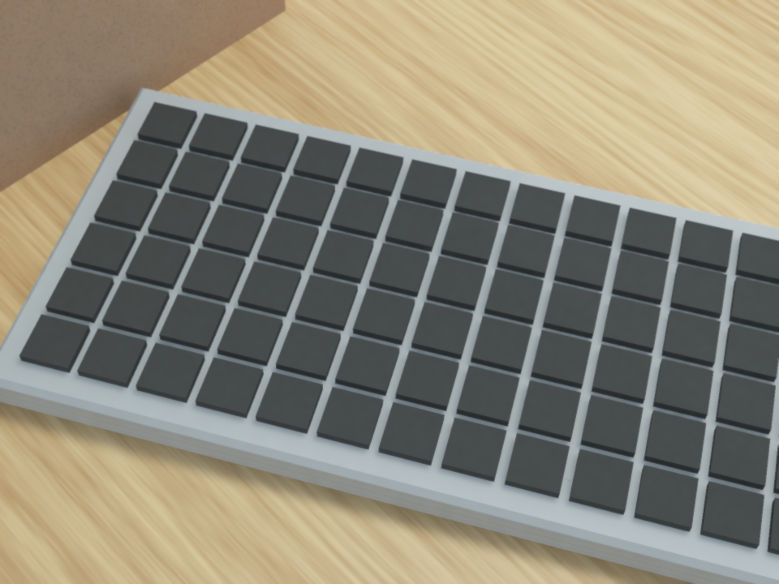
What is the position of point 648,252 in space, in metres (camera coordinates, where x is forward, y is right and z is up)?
(0.401, 0.086, 0.013)

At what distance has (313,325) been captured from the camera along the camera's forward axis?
1.258 ft

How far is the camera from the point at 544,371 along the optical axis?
1.221ft

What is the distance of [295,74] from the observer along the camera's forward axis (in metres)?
0.466

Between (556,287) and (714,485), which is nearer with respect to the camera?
(714,485)

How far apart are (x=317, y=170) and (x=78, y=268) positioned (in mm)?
86

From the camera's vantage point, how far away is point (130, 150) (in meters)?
0.420

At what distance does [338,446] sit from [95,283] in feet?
0.317

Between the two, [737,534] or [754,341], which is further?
[754,341]

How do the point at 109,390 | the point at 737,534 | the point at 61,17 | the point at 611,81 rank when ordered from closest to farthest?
the point at 737,534
the point at 109,390
the point at 61,17
the point at 611,81

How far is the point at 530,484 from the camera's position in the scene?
1.149 feet

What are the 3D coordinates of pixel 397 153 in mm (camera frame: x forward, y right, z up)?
(426, 3, 48)

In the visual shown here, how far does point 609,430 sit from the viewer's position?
36.1 cm

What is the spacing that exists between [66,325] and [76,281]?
0.017m

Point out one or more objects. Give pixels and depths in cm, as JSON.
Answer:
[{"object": "keyboard", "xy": [421, 336], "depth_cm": 37.9}]

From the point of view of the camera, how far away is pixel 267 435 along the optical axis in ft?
1.183

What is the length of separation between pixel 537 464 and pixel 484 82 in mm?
172

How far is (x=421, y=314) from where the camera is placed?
0.383 meters
